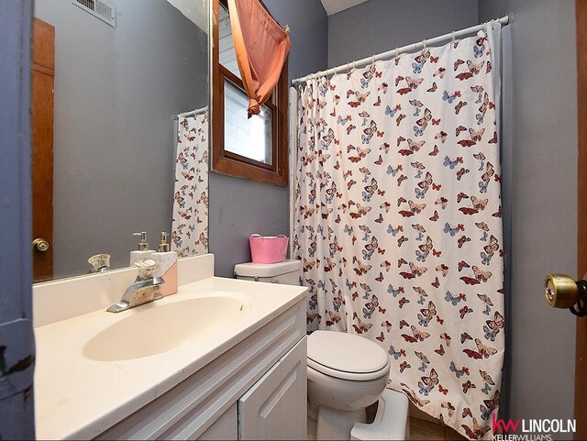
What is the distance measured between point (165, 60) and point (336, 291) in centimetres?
134

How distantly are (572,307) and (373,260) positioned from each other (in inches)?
38.1

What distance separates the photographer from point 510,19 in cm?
107

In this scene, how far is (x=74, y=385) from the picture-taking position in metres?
0.33

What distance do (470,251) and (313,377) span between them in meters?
0.90

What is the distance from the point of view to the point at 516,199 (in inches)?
39.4

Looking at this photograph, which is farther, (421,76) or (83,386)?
(421,76)

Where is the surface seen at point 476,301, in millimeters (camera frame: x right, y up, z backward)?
(826, -364, -1140)

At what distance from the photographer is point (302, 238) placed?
1595mm

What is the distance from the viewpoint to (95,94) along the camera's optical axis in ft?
2.31

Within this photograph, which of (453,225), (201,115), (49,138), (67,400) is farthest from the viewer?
(453,225)

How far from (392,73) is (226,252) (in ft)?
4.10

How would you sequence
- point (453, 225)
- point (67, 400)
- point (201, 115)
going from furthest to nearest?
point (453, 225), point (201, 115), point (67, 400)

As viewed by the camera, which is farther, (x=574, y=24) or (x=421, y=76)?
(x=421, y=76)

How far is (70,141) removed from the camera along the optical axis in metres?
0.65

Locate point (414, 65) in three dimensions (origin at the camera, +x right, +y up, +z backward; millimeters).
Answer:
(617, 793, -1292)

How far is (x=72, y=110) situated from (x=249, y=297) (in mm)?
675

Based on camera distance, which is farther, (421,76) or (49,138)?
(421,76)

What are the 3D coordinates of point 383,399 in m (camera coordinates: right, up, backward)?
(0.31, -0.60, -0.85)

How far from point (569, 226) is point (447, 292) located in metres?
0.79

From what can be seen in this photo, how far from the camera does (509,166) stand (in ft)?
3.57

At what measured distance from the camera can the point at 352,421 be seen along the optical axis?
0.57 meters

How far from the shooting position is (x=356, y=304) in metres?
1.41
